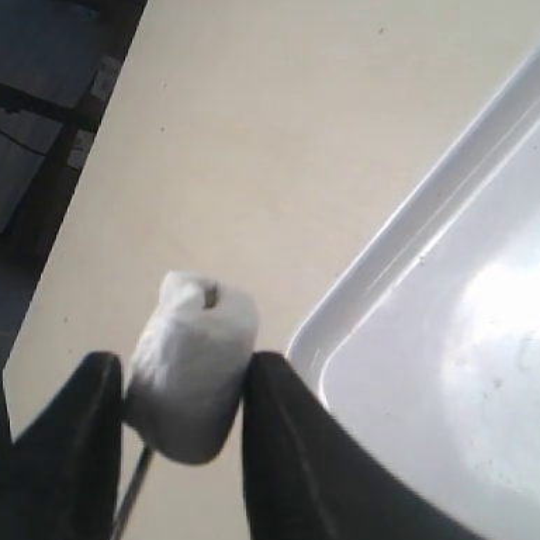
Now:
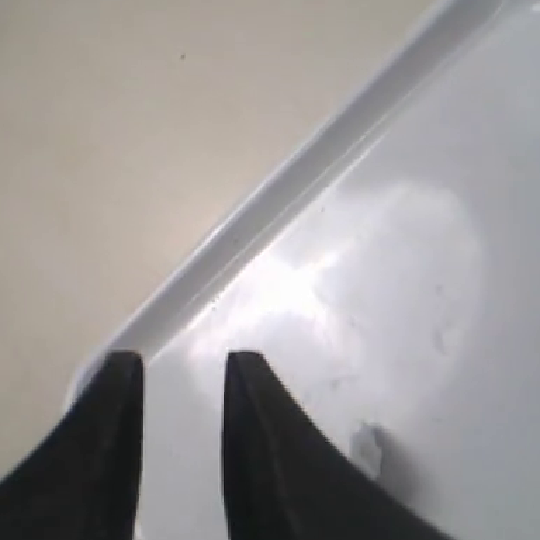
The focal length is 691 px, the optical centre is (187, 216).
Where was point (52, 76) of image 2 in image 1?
[262, 79]
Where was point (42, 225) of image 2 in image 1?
[256, 212]
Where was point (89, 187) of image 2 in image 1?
[297, 170]
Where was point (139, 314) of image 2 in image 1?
[346, 274]
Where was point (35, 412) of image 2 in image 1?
hidden
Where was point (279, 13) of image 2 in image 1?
out of view
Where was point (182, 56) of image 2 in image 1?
[381, 32]
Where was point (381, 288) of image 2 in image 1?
out of view
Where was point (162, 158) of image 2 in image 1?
[365, 129]
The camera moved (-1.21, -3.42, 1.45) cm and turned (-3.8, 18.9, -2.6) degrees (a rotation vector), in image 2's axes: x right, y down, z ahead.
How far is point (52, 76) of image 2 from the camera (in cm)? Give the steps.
Same point in image 1: (262, 79)
Lens distortion: small
Corrected for the turn = (262, 79) rotated by (3.8, -18.9, 2.6) degrees = (38, 26)
Shift in y = 26 - 76 = -50 px
Pixels from centre = 26 - 216 = -190 px
Depth = (focal length · move down - pixels from centre · move ahead) / shift = (691 · (-3.42) - (-190) · 1.45) / (-50) = (-2363.22 - (-275.5)) / (-50) = -2087.72 / (-50) = 41.8 cm
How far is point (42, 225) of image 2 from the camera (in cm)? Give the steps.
Same point in image 1: (256, 212)
Lens distortion: small
Corrected for the turn = (256, 212) rotated by (3.8, -18.9, 2.6) degrees = (26, 163)
Shift in y = 163 - 225 = -62 px
Pixels from centre = 163 - 216 = -53 px
Depth = (focal length · move down - pixels from centre · move ahead) / shift = (691 · (-3.42) - (-53) · 1.45) / (-62) = (-2363.22 - (-76.85)) / (-62) = -2286.37 / (-62) = 36.9 cm
